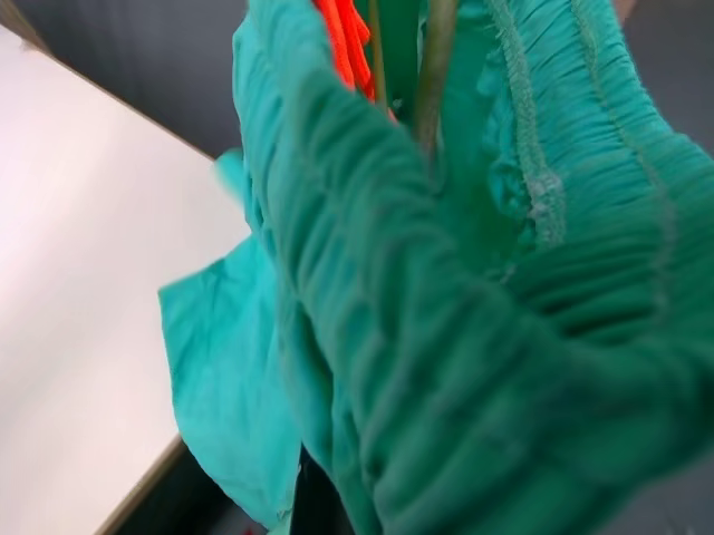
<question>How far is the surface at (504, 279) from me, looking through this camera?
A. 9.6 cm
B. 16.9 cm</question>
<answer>A.</answer>
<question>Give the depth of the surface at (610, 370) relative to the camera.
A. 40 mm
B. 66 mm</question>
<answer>B.</answer>
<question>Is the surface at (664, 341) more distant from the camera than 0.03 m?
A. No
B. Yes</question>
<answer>B.</answer>
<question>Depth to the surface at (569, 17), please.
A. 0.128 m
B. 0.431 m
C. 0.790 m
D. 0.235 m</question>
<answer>A.</answer>
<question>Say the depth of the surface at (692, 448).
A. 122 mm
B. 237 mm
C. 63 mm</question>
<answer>C.</answer>
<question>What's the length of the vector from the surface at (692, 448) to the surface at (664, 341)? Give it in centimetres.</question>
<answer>1.9 cm</answer>
